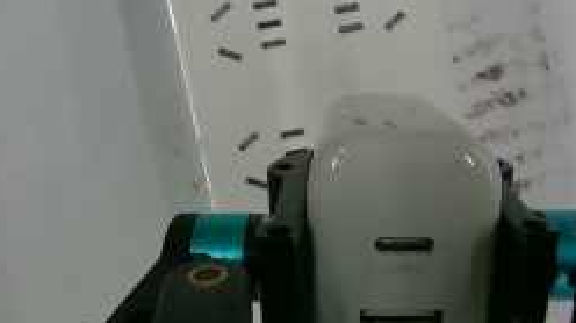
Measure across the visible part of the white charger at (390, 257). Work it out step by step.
Actual size ≈ 3.0 cm
Opposite edges: (312, 257), (493, 257)
Apparent size = 493 − 312 = 181 px
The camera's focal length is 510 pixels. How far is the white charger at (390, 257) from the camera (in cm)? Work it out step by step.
Distance from the camera = focal length × actual size ÷ apparent size = 510 × 3.0 ÷ 181 = 8.5 cm
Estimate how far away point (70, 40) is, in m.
0.187
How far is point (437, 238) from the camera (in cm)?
8.2
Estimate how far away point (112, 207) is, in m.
0.192
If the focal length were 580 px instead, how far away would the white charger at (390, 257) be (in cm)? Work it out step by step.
Distance from the camera = focal length × actual size ÷ apparent size = 580 × 3.0 ÷ 181 = 9.6 cm
